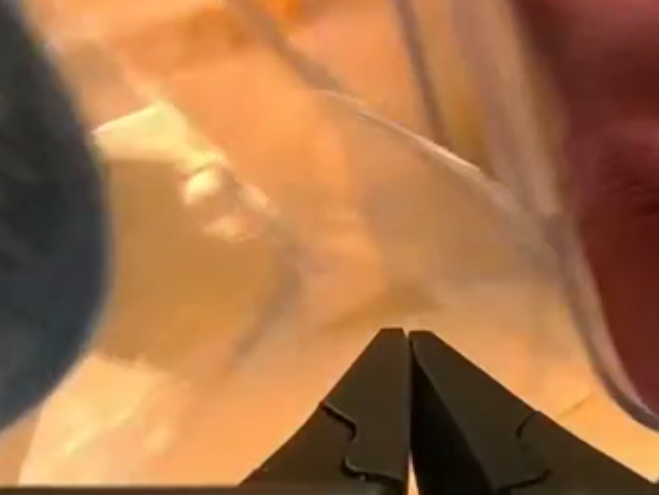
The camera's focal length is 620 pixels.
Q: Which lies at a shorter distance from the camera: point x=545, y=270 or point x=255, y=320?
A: Point x=255, y=320
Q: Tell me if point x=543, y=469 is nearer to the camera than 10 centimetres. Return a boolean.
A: True
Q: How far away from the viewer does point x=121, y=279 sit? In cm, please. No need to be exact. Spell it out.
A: Eighteen centimetres
